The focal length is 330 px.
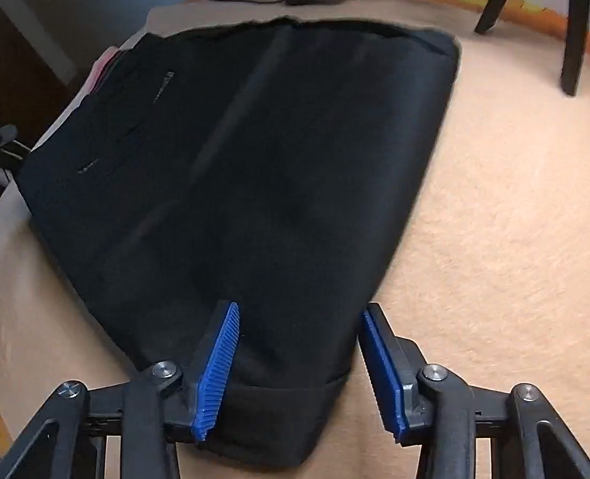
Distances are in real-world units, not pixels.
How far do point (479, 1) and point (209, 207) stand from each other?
31.8 centimetres

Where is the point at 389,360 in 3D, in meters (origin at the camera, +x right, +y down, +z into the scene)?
(0.026, 0.034, 0.085)

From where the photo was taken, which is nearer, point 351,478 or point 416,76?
point 351,478

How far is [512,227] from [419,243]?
5.0 cm

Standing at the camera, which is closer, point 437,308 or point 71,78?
point 437,308

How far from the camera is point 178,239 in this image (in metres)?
0.170

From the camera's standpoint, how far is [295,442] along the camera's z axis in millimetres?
110

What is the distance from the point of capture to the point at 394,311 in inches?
5.60

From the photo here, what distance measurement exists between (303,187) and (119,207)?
0.122m

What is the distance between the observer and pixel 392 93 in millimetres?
161

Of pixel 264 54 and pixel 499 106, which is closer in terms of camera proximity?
pixel 499 106

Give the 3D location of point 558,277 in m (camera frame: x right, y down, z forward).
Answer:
(0.127, 0.020, 0.121)

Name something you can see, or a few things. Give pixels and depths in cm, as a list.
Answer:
- beige-covered bed [558,253]: 12.5 cm
- peach blanket [558,226]: 12.9 cm

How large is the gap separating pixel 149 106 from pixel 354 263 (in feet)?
0.694

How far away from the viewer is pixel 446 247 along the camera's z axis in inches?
5.63

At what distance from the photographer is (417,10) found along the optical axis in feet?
0.740

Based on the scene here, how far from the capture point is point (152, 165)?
0.202m

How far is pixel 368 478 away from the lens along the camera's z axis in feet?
0.371
